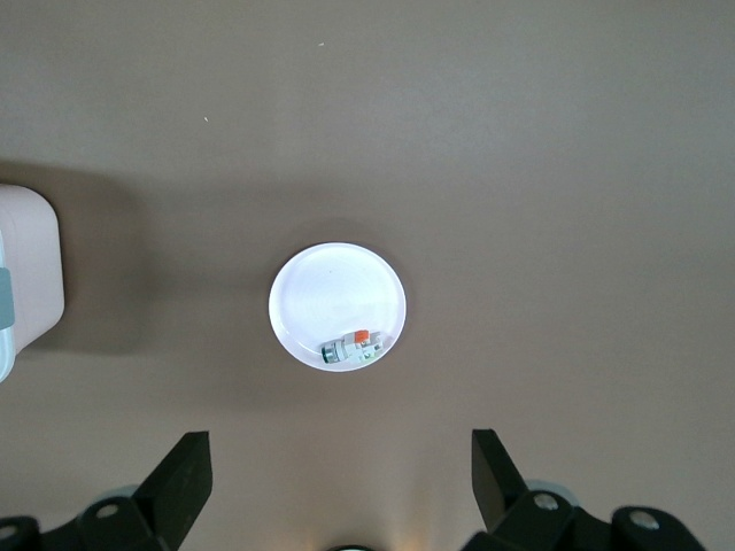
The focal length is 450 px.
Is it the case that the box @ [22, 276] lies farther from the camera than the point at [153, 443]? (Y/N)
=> N
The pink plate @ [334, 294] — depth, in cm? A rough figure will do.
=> 61
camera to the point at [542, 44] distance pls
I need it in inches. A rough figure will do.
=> 21
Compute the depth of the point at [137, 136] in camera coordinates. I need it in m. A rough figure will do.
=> 0.55
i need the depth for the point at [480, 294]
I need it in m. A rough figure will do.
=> 0.62
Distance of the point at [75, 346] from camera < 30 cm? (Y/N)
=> N
